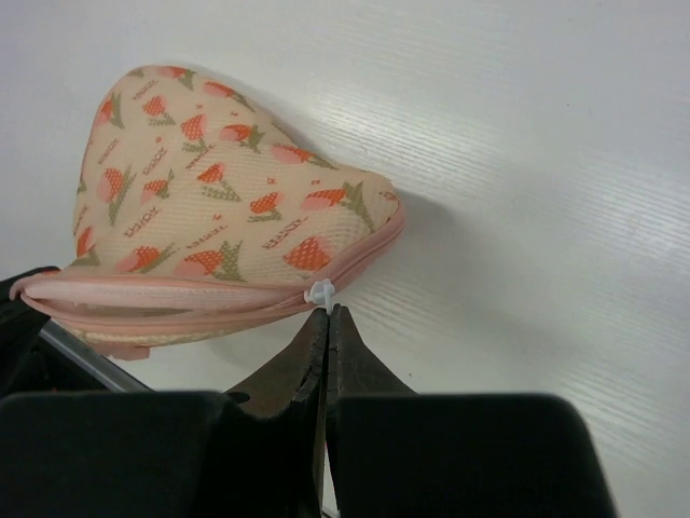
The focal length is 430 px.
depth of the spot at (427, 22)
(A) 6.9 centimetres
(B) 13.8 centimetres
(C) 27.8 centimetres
C
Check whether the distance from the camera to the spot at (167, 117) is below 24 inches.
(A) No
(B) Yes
B
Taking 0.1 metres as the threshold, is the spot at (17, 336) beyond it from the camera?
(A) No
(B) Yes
B
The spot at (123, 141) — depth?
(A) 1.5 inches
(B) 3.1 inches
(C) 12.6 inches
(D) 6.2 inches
C
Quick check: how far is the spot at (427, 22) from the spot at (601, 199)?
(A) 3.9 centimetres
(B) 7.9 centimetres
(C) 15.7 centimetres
C
